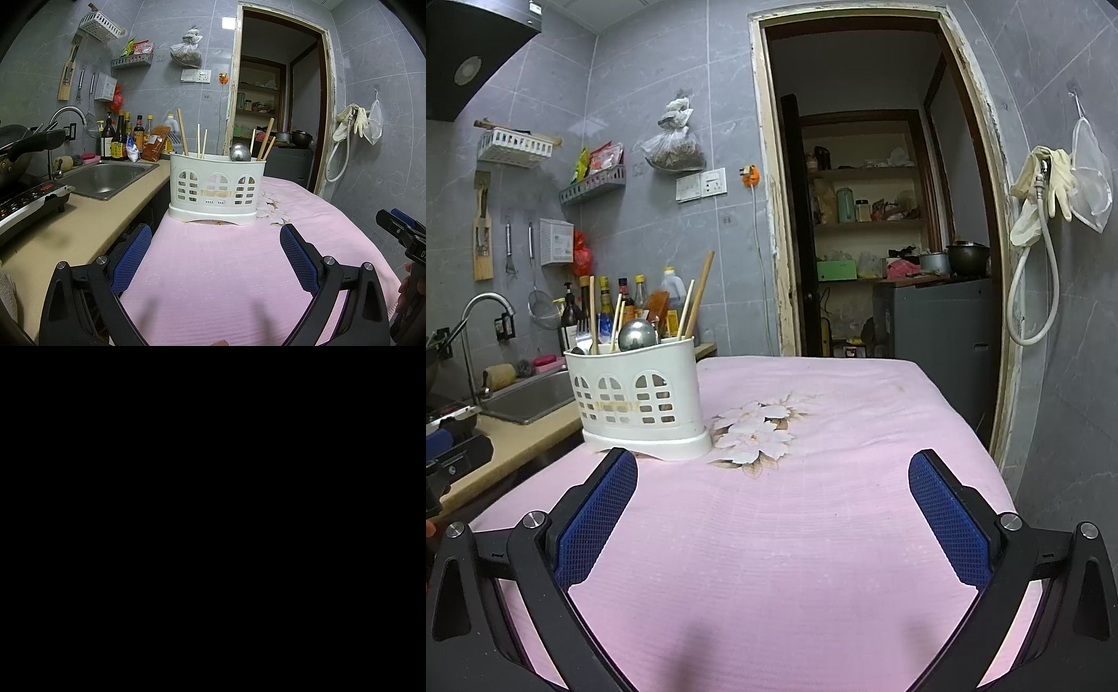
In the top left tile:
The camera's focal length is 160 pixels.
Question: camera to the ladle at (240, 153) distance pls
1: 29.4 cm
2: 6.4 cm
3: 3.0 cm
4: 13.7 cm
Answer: 1

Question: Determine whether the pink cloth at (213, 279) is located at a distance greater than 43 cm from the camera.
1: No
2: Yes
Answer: 1

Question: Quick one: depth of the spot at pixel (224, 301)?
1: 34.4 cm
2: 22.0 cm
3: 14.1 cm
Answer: 3

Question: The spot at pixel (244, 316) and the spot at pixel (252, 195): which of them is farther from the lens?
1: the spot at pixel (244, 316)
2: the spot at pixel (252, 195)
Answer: 2

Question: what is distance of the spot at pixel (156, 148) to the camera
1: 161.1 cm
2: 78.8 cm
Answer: 2

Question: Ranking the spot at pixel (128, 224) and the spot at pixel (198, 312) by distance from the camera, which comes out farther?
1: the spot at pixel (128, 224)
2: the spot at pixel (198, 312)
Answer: 1

